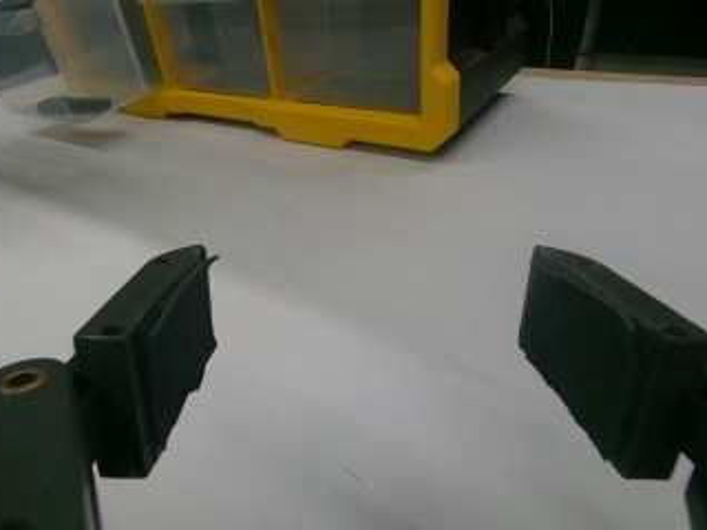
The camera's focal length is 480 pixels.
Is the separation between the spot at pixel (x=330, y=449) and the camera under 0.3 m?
yes
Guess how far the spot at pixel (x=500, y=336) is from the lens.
0.179 m
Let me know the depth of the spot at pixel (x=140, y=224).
0.267 m
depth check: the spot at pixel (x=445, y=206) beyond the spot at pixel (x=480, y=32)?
no
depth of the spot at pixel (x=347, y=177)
0.290 m
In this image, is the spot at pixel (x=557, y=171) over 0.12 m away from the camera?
yes
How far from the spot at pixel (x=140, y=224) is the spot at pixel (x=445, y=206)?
0.170 m
